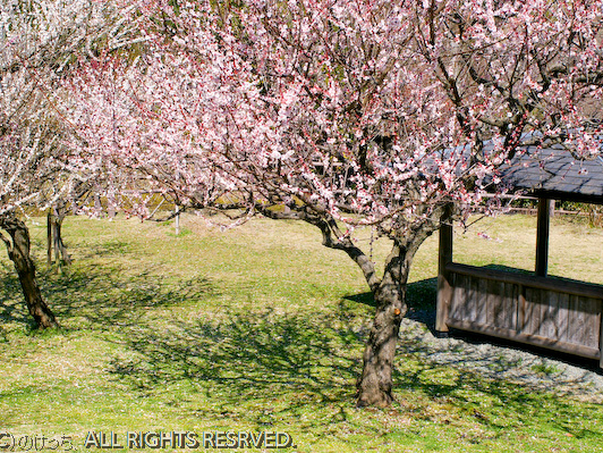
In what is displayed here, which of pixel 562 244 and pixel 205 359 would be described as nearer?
pixel 205 359

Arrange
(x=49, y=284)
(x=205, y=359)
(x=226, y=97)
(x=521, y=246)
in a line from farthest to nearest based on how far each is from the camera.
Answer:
(x=521, y=246) → (x=49, y=284) → (x=205, y=359) → (x=226, y=97)

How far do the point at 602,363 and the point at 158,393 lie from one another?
25.5ft

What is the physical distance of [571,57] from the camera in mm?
10747

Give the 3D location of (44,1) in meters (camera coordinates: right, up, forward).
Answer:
(-6.16, 5.39, 16.04)

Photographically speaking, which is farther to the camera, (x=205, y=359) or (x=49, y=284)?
(x=49, y=284)

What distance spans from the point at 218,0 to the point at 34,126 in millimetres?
4631

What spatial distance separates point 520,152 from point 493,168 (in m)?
1.27

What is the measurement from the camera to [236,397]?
36.2 feet

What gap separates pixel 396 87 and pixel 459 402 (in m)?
5.14

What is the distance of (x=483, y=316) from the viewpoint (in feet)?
43.9

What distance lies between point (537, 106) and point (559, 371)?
5636 mm

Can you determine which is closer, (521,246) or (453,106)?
(453,106)

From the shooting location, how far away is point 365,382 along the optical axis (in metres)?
10.3

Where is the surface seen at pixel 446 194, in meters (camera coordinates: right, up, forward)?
(1.81, 0.40, 8.30)

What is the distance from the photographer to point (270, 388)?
1148 centimetres

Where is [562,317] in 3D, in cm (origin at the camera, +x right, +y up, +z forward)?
(483, -168, 1218)

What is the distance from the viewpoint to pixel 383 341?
10197 mm

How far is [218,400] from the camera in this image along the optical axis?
1092 cm

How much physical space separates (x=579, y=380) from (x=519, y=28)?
247 inches

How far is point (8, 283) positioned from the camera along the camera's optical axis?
62.2 ft

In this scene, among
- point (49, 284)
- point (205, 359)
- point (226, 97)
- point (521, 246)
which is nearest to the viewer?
point (226, 97)

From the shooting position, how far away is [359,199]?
887 centimetres
